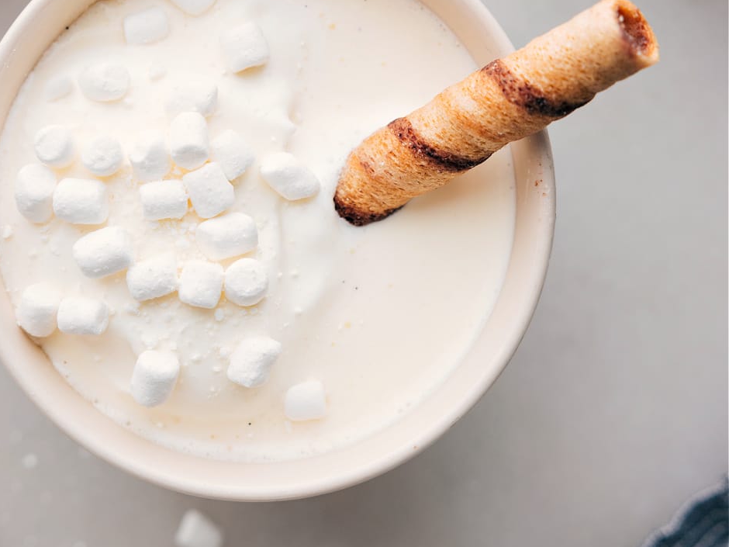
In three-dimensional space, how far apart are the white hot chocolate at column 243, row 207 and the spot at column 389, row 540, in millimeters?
122 millimeters.
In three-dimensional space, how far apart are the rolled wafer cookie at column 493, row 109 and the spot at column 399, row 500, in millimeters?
140 millimeters.
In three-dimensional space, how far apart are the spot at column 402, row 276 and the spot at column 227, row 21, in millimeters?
60 millimeters.
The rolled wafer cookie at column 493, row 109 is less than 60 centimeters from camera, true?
Yes.
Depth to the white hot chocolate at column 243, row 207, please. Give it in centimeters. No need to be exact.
31 centimeters.
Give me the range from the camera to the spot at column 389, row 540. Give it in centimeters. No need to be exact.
39 centimeters.
